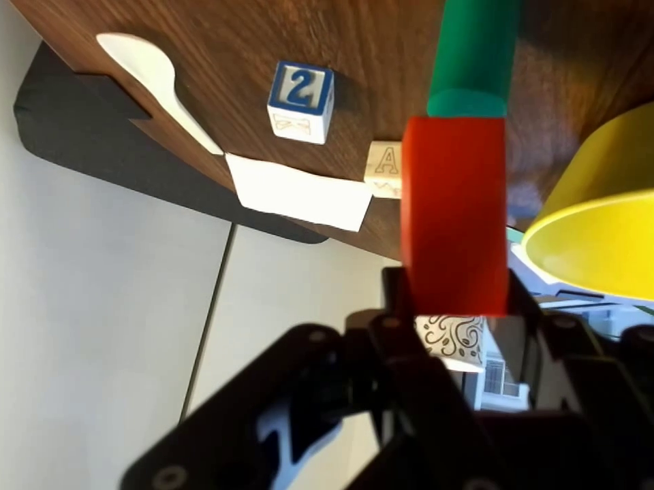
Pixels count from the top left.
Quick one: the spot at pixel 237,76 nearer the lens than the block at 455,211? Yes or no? No.
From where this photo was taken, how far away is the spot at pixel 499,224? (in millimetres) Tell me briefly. The spot at pixel 499,224 lies at roughly 147 millimetres from the camera.
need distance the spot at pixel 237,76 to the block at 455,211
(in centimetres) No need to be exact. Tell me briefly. The 3D distance between the spot at pixel 237,76 and the block at 455,211 comes to 19 centimetres.
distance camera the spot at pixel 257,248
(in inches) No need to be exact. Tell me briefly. Along the camera's viewing axis, the spot at pixel 257,248 is 70 inches out.
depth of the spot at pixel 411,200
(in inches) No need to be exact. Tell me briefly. The depth of the spot at pixel 411,200 is 6 inches.
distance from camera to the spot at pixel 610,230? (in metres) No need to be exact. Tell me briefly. The range from the camera to the spot at pixel 610,230 is 0.31 metres.
